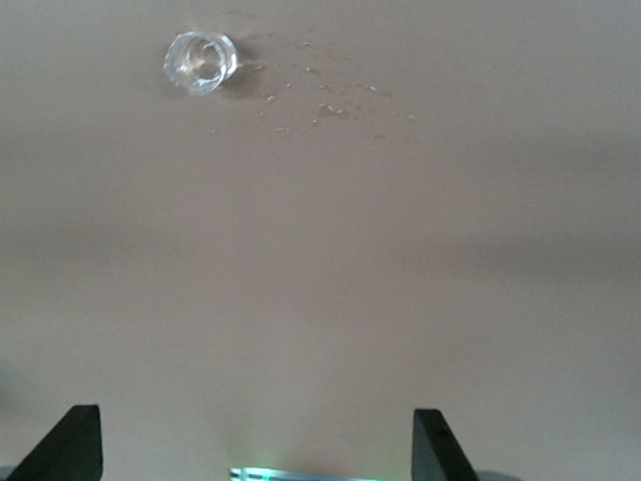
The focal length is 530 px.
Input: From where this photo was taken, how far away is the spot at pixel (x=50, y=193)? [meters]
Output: 0.541 meters.
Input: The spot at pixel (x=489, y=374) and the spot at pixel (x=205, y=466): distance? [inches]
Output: 14.6 inches.
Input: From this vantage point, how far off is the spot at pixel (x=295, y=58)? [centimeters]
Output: 47.1 centimeters.
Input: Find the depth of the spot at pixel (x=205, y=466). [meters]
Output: 0.680 meters.
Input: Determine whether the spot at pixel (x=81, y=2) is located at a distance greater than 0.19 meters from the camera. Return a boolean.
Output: True
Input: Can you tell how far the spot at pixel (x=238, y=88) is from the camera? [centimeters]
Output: 48.5 centimeters.
